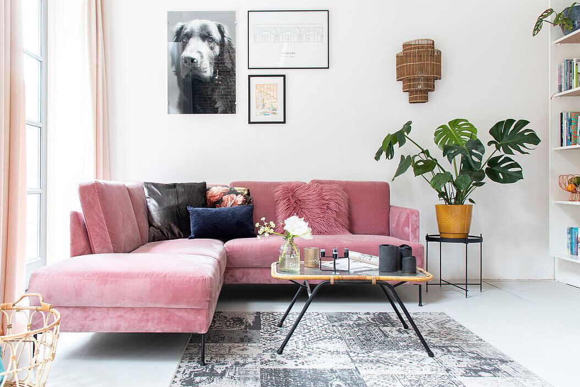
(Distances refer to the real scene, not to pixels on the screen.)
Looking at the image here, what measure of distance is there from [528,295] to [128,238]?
2.95 meters

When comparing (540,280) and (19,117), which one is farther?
(540,280)

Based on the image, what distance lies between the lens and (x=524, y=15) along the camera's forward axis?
379 centimetres

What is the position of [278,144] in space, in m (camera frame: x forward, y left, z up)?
(3.82, 0.11, 0.45)

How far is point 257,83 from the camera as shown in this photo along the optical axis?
381 centimetres

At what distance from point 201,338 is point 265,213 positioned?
1.68 metres

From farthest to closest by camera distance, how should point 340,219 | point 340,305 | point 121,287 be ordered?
point 340,219 → point 340,305 → point 121,287

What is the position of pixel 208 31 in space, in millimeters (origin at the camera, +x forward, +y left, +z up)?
(3782, 746, 1481)

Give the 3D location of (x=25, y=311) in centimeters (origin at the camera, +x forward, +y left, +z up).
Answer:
(227, 145, -65)

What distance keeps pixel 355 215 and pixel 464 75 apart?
1.69 m

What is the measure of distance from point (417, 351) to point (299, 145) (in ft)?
7.36

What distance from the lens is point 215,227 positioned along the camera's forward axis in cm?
310

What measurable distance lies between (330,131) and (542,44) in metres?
2.11

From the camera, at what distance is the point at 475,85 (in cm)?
380

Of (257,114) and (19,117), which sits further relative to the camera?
(257,114)

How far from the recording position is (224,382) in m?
1.69

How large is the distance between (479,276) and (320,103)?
2159 millimetres

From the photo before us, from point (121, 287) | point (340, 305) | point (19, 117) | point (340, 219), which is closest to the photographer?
point (121, 287)

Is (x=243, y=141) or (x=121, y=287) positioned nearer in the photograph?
(x=121, y=287)

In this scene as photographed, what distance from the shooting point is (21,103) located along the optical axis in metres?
2.20

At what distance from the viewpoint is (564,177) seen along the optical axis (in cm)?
363

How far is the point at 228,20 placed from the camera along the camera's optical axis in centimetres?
379

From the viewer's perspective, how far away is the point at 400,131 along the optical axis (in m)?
3.26
